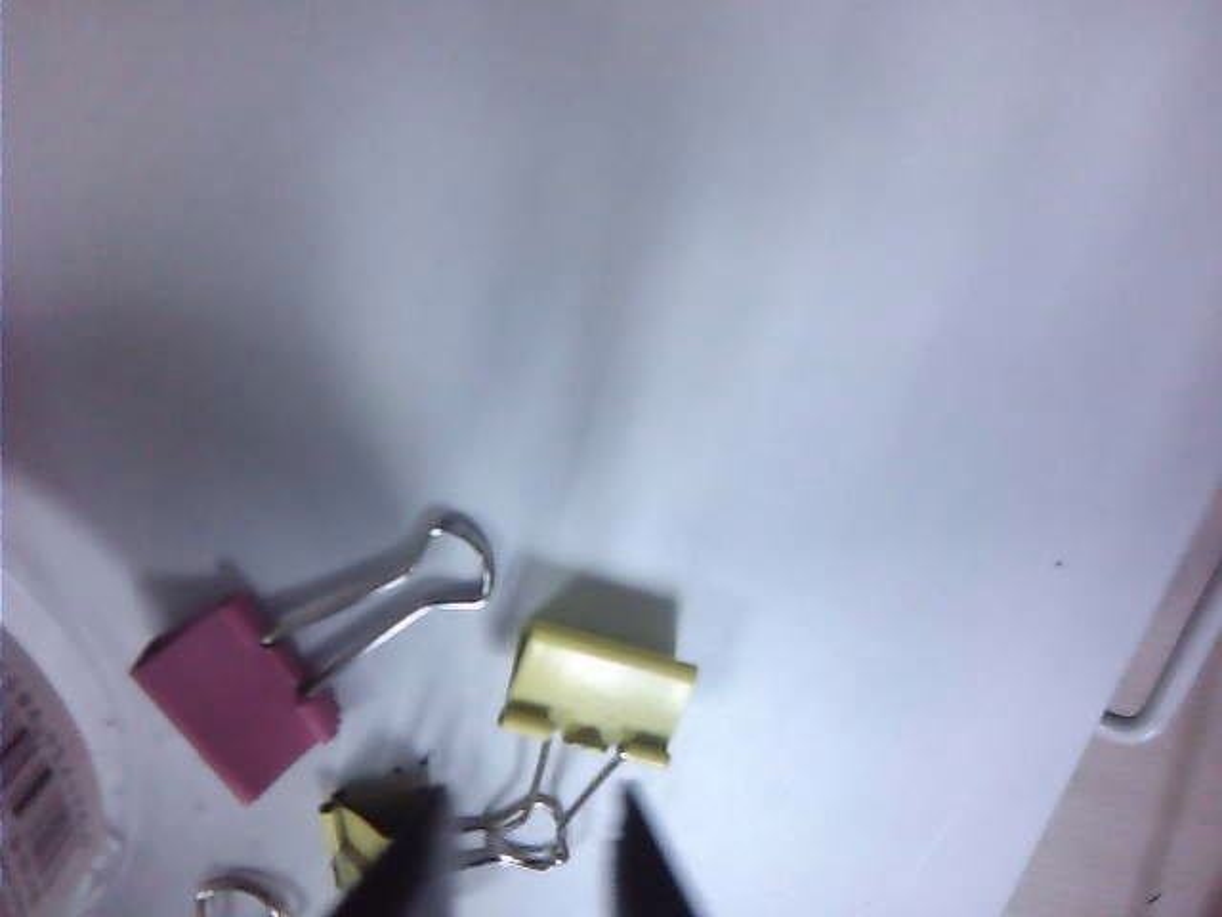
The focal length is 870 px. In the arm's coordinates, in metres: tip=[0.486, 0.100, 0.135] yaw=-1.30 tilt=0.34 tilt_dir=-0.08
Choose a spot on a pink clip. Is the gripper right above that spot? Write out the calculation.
Pink clip: at (239, 696)
Where the gripper would land: (537, 666)
Error right in the picture ~ -0.042 m
Error up in the picture ~ -0.005 m
Picture right, in the arm's axes = (cos(yaw), sin(yaw)) = (cos(-1.30), sin(-1.30)) = (0.267, -0.964)
Picture up, in the arm's axes = (-sin(yaw), cos(yaw)) = (0.964, 0.267)
Move = error right * picture right + error up * picture up = -0.042 * (0.267, -0.964) + (-0.005) * (0.964, 0.267) = (-0.016, 0.039) m
Target = tip + move = (0.486, 0.100) + (-0.016, 0.039) = (0.470, 0.139) m
Distance to move = sqrt((-0.016)**2 + 0.039**2) = 0.042 m
Lined up (within 0.02 m)? 0.042 >= 0.02, so no
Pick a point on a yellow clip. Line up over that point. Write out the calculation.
Yellow clip: at (598, 692)
Where the gripper would land: (537, 666)
Error right in the picture ~ 0.009 m
Error up in the picture ~ -0.006 m
Picture right, in the arm's axes = (cos(yaw), sin(yaw)) = (cos(-1.30), sin(-1.30)) = (0.267, -0.964)
Picture up, in the arm's axes = (-sin(yaw), cos(yaw)) = (0.964, 0.267)
Move = error right * picture right + error up * picture up = 0.009 * (0.267, -0.964) + (-0.006) * (0.964, 0.267) = (-0.003, -0.010) m
Target = tip + move = (0.486, 0.100) + (-0.003, -0.010) = (0.483, 0.090) m
Distance to move = sqrt((-0.003)**2 + (-0.010)**2) = 0.010 m
Lined up already (within 0.02 m)? 0.010 < 0.02, so yes
